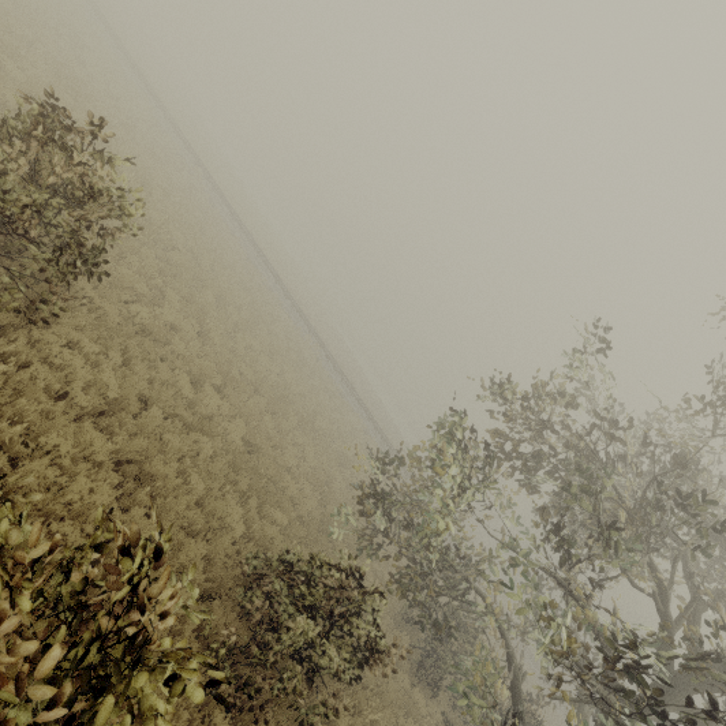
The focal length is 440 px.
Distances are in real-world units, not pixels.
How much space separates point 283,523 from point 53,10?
2530cm

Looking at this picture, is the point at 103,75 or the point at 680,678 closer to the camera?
the point at 680,678

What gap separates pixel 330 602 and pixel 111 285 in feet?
28.7

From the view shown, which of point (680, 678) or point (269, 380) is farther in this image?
point (269, 380)

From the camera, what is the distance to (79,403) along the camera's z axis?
7.43 metres

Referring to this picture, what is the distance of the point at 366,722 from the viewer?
972 cm

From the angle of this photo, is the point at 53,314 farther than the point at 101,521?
Yes

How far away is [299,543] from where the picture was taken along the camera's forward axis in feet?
39.2

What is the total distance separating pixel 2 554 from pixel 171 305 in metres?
10.7

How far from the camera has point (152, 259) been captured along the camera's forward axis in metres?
13.2

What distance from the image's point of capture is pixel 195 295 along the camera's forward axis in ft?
50.8

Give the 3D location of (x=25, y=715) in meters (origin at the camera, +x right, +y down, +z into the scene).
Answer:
(-1.56, 1.62, 2.16)

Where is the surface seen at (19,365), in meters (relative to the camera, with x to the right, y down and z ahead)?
(-5.50, 0.00, 7.10)

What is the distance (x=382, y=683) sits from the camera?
1159 cm

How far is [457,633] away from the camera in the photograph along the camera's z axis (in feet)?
47.5

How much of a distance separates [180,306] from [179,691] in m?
12.0

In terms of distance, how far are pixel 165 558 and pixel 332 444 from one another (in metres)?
19.4

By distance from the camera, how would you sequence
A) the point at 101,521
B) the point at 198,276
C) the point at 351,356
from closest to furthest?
the point at 101,521 → the point at 198,276 → the point at 351,356

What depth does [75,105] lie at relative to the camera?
1566 cm

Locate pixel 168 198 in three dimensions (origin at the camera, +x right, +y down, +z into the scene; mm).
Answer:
(-9029, -7682, 19936)

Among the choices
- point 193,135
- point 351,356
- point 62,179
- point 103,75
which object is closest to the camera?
point 62,179
